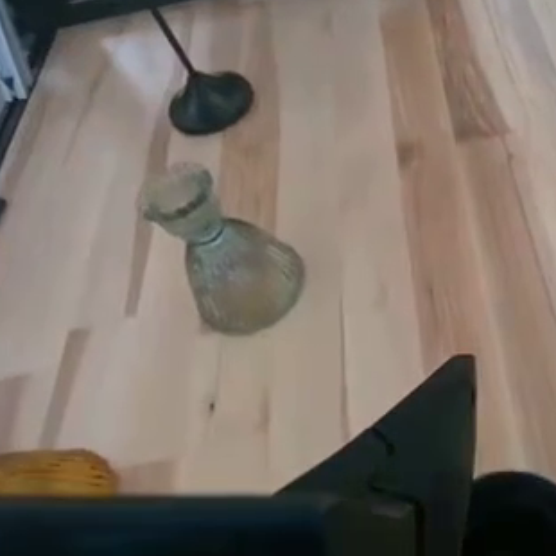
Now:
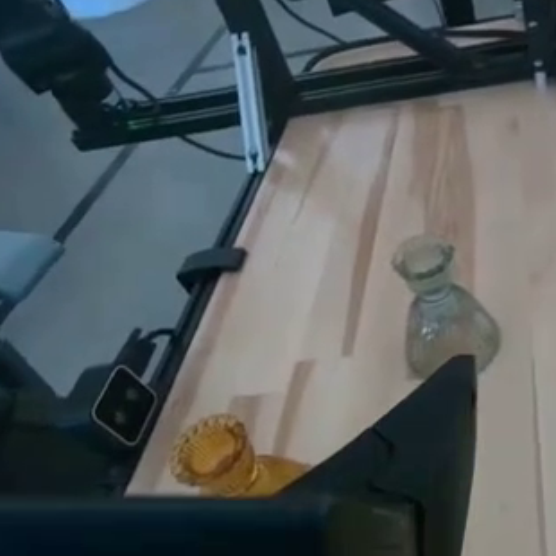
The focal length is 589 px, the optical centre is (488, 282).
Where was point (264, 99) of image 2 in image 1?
[10, 10]
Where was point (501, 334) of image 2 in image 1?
[305, 268]
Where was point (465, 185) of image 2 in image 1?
[269, 98]
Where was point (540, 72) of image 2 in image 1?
out of view
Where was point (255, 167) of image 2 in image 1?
[14, 94]
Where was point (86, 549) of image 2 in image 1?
on the gripper
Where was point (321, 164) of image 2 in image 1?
[101, 83]
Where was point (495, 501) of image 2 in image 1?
[298, 459]
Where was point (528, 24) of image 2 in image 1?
out of view
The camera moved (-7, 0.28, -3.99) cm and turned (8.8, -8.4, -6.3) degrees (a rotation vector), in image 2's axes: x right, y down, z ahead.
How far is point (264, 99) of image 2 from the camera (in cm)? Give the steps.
In image 1: (10, 10)
Lens distortion: small
Corrected for the turn = (10, 10) rotated by (-8.8, 8.4, 6.3) degrees = (183, 94)
Shift in x = 183 − 264 = -81 px
Pixels from centre = 183 − 488 = -305 px
Depth = (focal length × move right − pixels from centre × move ahead) ÷ shift = (589 × (-7) − (-305) × (-3.99)) ÷ (-81) = (-4123 − 1216.95) ÷ (-81) = -5339.95 ÷ (-81) = 65.9 cm
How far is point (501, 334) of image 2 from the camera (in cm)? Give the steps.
In image 1: (305, 268)
Lens distortion: small
Corrected for the turn = (305, 268) rotated by (-8.8, 8.4, 6.3) degrees = (393, 343)
Shift in x = 393 − 501 = -108 px
Pixels from centre = 393 − 488 = -95 px
Depth = (focal length × move right − pixels from centre × move ahead) ÷ shift = (589 × (-7) − (-95) × (-3.99)) ÷ (-108) = (-4123 − 379.05) ÷ (-108) = -4502.05 ÷ (-108) = 41.7 cm
